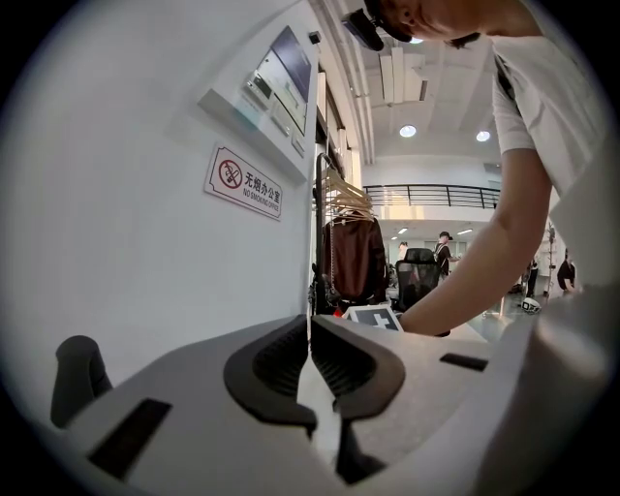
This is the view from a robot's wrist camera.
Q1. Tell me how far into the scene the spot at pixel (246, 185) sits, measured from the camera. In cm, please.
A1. 33.0

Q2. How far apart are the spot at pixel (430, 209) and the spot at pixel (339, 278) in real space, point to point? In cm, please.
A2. 503.6

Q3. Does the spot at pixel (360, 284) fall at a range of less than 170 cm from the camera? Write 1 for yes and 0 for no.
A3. 1

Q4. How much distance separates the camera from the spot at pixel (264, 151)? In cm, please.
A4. 36.2

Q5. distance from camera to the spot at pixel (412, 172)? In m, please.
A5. 4.244

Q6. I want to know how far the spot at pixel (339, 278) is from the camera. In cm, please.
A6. 116.7

